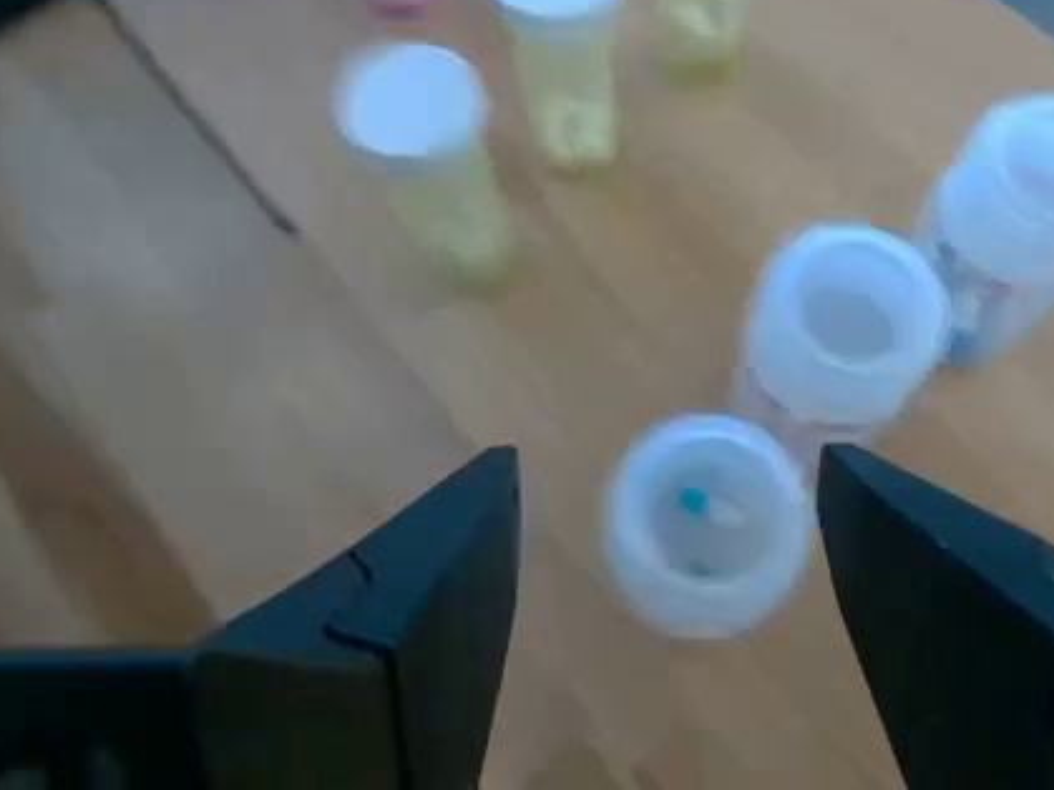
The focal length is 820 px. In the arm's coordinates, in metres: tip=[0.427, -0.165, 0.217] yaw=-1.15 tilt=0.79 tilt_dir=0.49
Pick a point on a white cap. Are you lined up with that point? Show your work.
White cap: pixel (708, 509)
Going straight down, the gripper lands at: (678, 510)
Error right in the image ≈ 0.004 m
Error up in the image ≈ 0.000 m
Image right, in the arm's axes = (cos(yaw), sin(yaw)) = (cos(-1.15), sin(-1.15)) = (0.408, -0.913)
Image up, in the arm's axes = (-sin(yaw), cos(yaw)) = (0.913, 0.408)
Move = error right × image right + error up × image up = 0.004 × (0.408, -0.913) + 0.000 × (0.913, 0.408) = (0.002, -0.004) m
Target = tip + move = (0.427, -0.165) + (0.002, -0.004) = (0.429, -0.169) m
Distance to move = √(0.002² + (-0.004)²) = 0.004 m
Lined up (within 0.02 m)? 0.004 < 0.02, so yes
